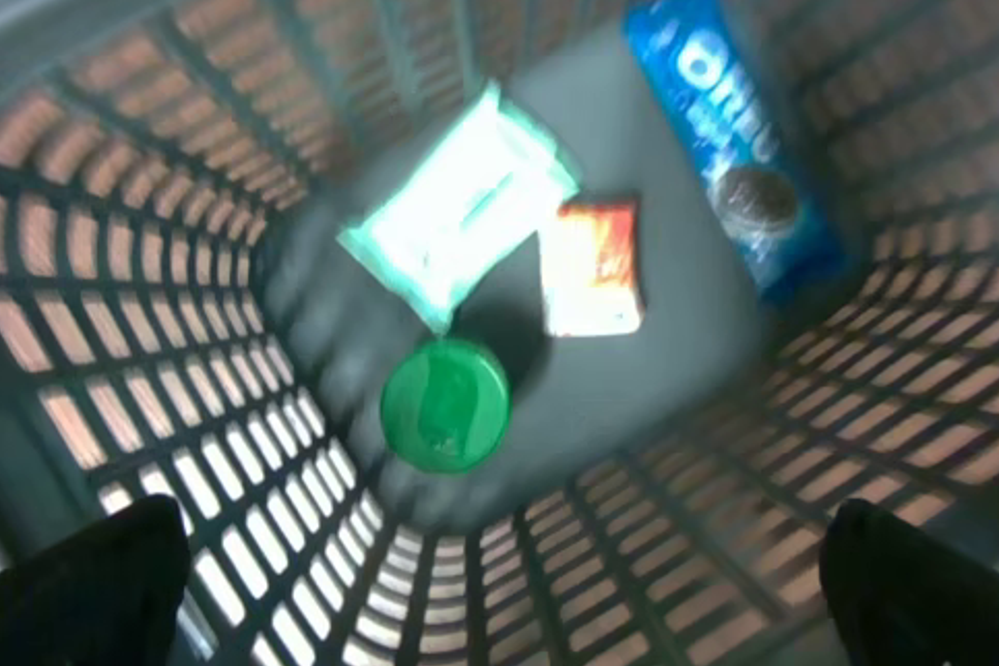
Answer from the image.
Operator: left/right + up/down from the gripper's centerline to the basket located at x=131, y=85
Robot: To point right at the basket, I need to shift 12.3 centimeters to the left and 3.7 centimeters up.
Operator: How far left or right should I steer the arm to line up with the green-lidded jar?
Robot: I need to move sideways to line up with the green-lidded jar, and the move is 2.6 centimeters to the left.
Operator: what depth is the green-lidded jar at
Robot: The estimated depth of the green-lidded jar from the camera is 33.2 centimeters.
